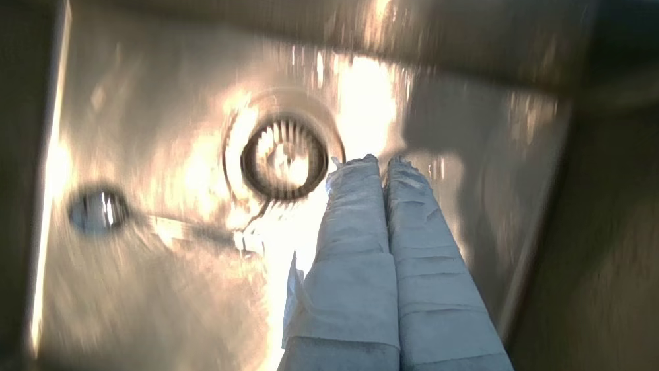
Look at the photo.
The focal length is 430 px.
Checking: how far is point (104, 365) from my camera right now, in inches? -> 18.2 inches.
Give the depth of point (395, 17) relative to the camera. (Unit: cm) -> 32.3 centimetres.
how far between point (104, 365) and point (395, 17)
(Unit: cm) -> 46.1 centimetres.
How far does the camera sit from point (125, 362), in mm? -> 461 millimetres.
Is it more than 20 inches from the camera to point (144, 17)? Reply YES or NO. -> NO.
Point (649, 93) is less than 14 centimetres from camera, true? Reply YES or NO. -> NO.
